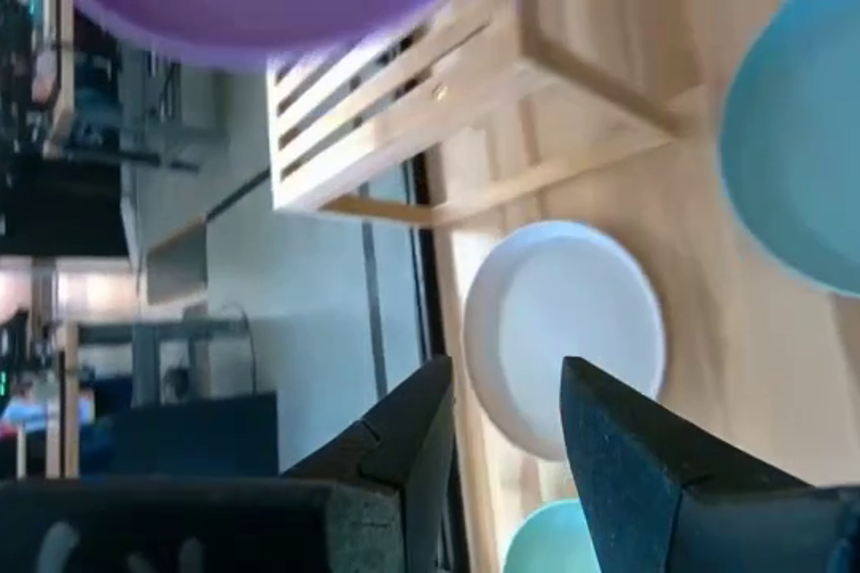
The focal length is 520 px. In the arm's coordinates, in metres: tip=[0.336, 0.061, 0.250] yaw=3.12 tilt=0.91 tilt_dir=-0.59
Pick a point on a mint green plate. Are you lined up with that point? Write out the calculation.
Mint green plate: at (848, 140)
Going straight down, the gripper lands at: (831, 352)
Error right in the picture ≈ 0.017 m
Error up in the picture ≈ 0.114 m
Picture right, in the arm's axes = (cos(yaw), sin(yaw)) = (cos(3.12), sin(3.12)) = (-1.000, 0.022)
Picture up, in the arm's axes = (-sin(yaw), cos(yaw)) = (-0.022, -1.000)
Move = error right × picture right + error up × picture up = 0.017 × (-1.000, 0.022) + 0.114 × (-0.022, -1.000) = (-0.020, -0.114) m
Target = tip + move = (0.336, 0.061) + (-0.020, -0.114) = (0.316, -0.053) m
Length of the move = √((-0.020)² + (-0.114)²) = 0.116 m
Lined up (within 0.02 m)? 0.116 ≥ 0.02, so no
